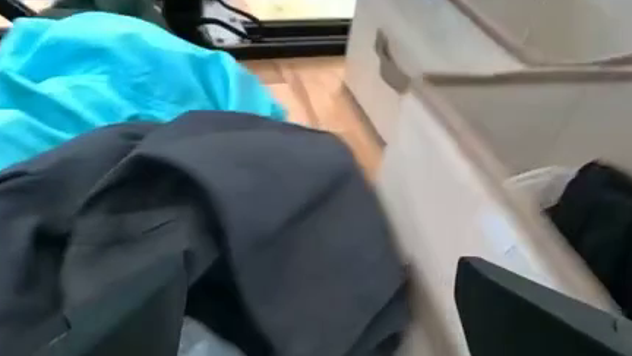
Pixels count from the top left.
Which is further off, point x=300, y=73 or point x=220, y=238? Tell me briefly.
Point x=300, y=73 sits farther back.
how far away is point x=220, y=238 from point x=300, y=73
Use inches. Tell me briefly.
Approximately 16.8 in.
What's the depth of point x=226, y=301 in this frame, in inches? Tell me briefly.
About 11.7 in.
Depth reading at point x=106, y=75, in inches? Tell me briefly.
I'd estimate 15.2 in.
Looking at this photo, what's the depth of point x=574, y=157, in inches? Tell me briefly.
Somewhere near 15.1 in.
